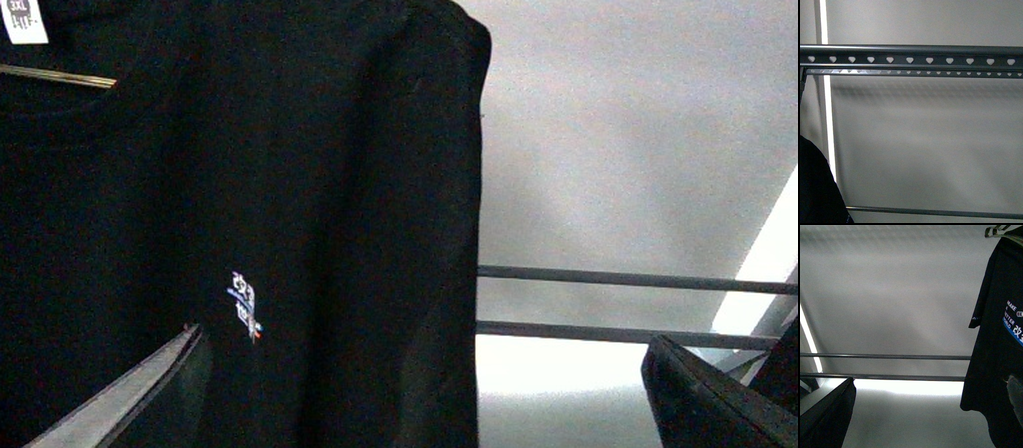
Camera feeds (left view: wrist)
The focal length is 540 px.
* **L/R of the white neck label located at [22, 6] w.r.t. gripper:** left
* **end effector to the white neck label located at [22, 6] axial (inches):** 6.3
